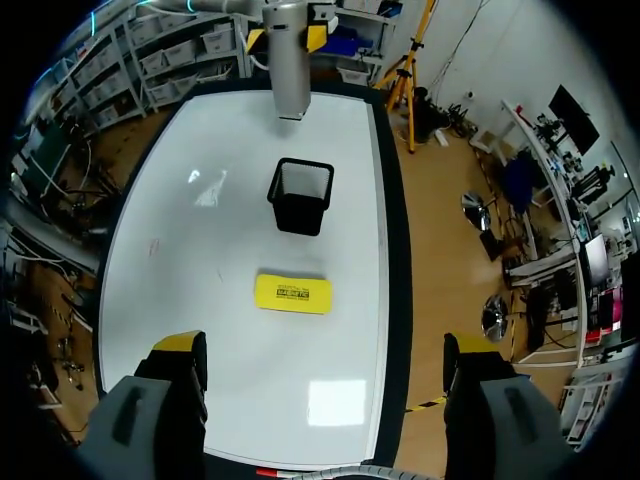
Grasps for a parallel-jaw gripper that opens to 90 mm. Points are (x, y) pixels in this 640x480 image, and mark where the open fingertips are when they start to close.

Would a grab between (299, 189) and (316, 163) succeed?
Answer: Yes

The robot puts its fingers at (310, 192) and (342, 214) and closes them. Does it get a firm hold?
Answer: Yes

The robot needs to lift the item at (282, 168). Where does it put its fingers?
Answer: [[266, 210], [330, 218]]

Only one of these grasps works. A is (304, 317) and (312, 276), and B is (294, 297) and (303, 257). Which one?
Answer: A

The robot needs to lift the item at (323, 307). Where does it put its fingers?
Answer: [[291, 318], [295, 273]]

